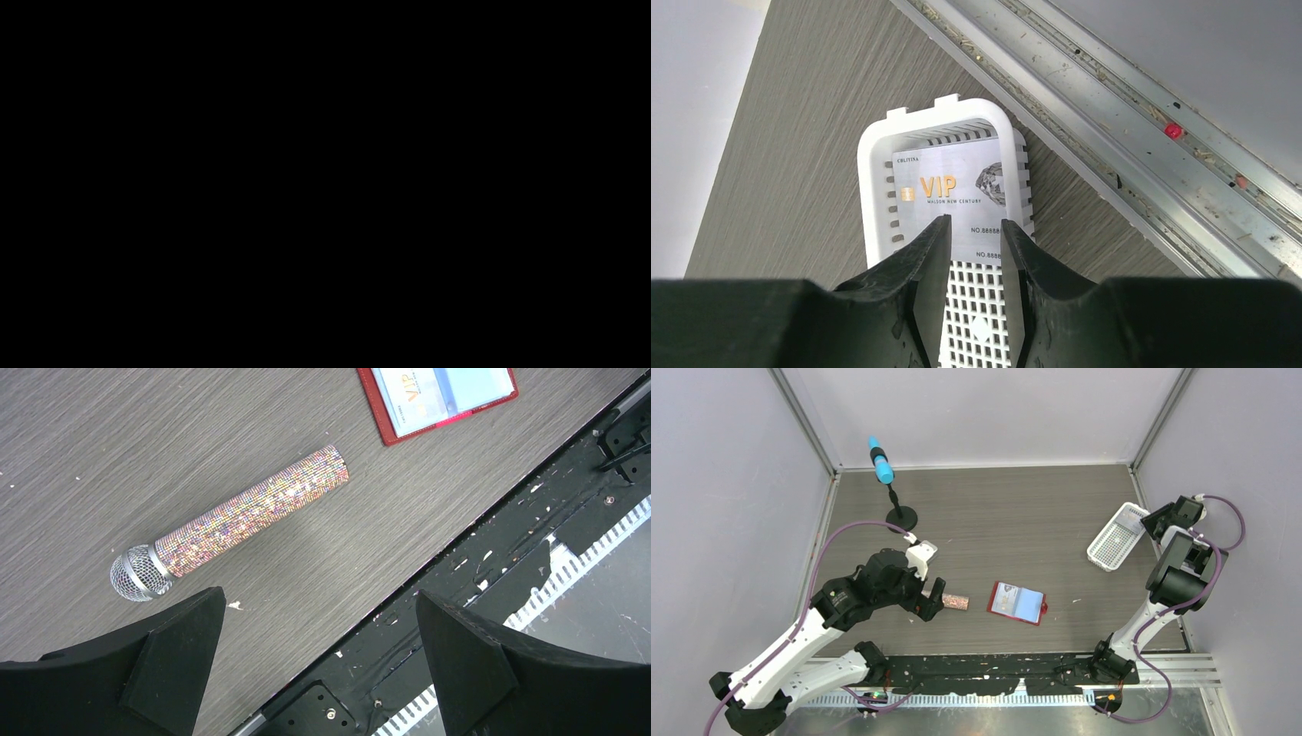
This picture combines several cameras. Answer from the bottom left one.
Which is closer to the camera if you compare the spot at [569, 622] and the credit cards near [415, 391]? the credit cards near [415, 391]
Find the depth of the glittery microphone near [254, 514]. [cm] 29.3cm
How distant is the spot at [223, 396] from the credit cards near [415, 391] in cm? 19.0cm
